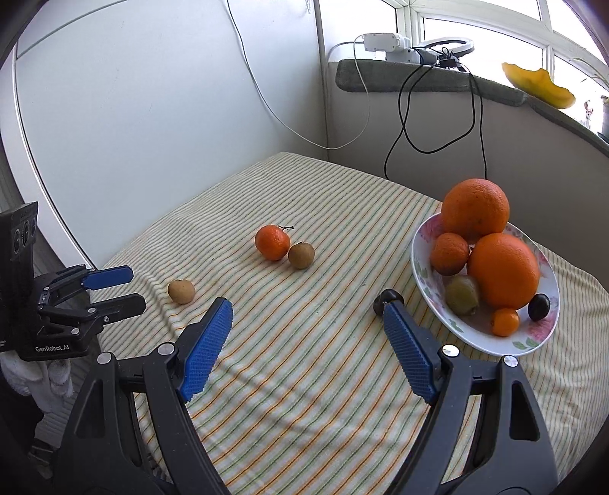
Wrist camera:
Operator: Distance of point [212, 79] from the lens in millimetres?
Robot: About 308 millimeters from the camera.
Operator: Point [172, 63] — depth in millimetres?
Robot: Roughly 241 millimeters.
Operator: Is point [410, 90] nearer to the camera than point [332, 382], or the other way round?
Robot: Going with point [332, 382].
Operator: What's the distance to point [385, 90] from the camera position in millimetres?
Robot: It's about 404 millimeters away.
